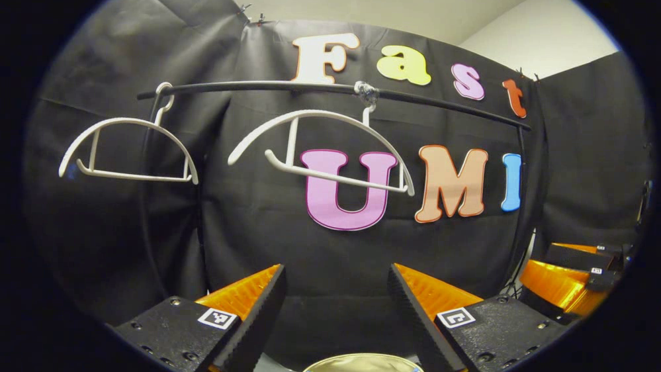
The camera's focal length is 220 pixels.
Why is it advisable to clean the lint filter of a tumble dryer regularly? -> Regular cleaning maintains good airflow and reduces the risk of fire.
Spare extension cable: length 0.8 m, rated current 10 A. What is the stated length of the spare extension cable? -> The spare extension cable is 0.8 m long.
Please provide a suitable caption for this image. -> Colourful letters decorate a black backdrop behind a clothes rail, viewed from above a robotic gripper.
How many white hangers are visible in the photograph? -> There are two white hangers.
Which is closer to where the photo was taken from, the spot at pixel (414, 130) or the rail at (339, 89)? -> rail at (339, 89)
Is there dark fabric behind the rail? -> Yes, there is.
